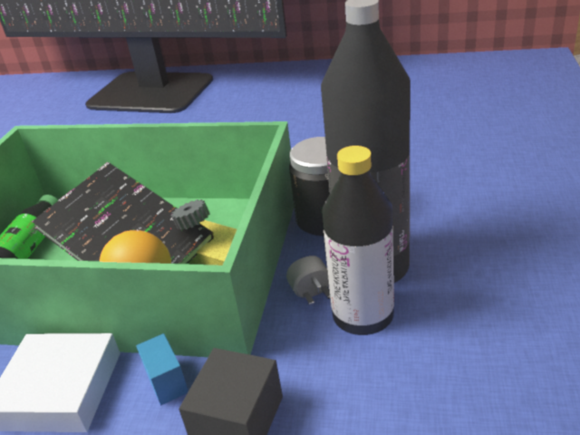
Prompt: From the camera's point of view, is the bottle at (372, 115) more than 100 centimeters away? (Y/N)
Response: N

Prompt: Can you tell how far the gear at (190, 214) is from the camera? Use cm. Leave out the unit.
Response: 70.8

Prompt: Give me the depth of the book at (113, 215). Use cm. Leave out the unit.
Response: 74.6

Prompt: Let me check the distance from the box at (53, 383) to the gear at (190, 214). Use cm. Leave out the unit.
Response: 23.0

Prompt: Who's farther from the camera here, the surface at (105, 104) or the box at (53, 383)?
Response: surface at (105, 104)

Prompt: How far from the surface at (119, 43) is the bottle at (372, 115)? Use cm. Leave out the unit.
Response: 92.0

